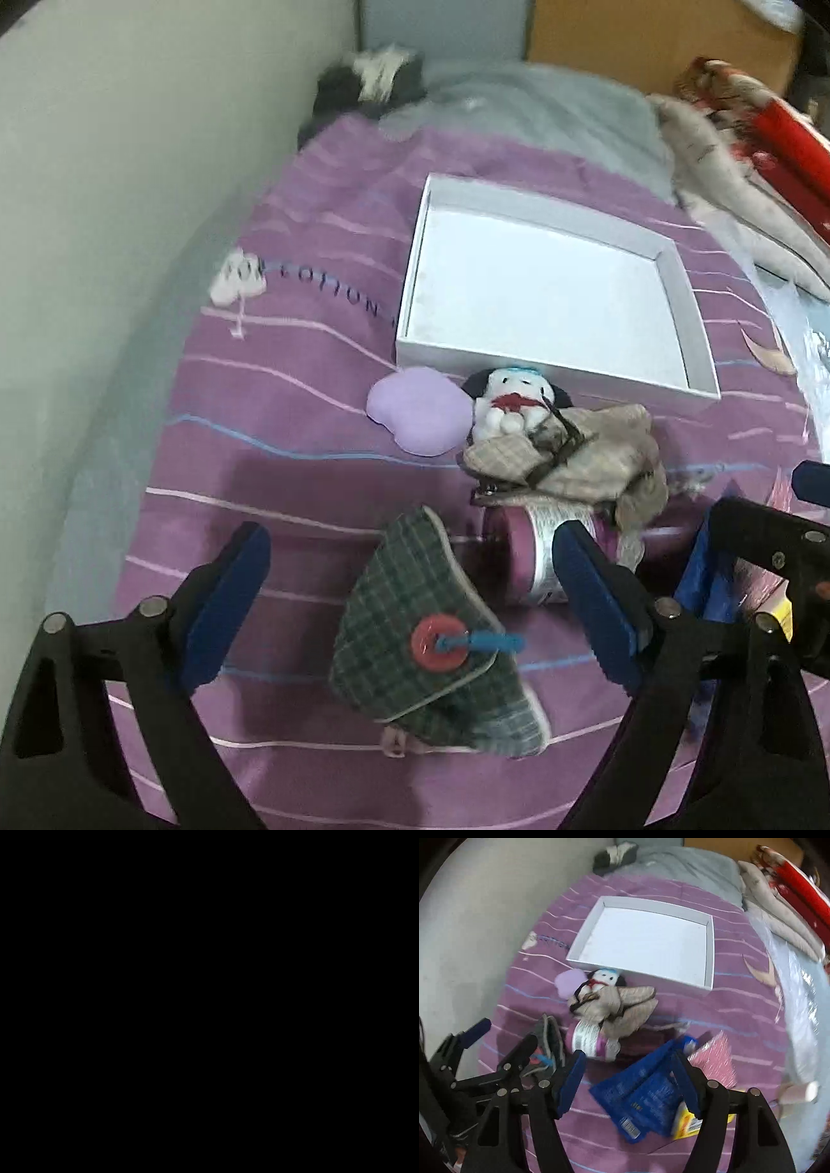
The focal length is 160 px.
How far off is the yellow packet @ x=686, y=1124 from whoever took this picture? I need it in mm.
150
What is the depth value of the spot at pixel x=662, y=1022? I need it in mm.
237
Depth estimate for the small white plush dog @ x=604, y=978, please. I need it in mm.
256
Which is nearer to us in this shot, the pink bubble pouch @ x=715, y=1060 or the empty white box @ x=650, y=941?
pink bubble pouch
How far off is the purple bottle @ x=591, y=1041 from whoever took this picture? I need it in mm.
199
Can you measure the spot at pixel x=640, y=1097 to the small white plush dog @ x=604, y=978? I need it in mm.
187
For the log: distance between the empty white box @ x=650, y=941 and the pink bubble pouch @ x=715, y=1060? I need it in mm.
258
Can you tell if the blue packet @ x=642, y=1093 is closer to the camera than the spot at pixel x=516, y=898? Yes or no?
Yes
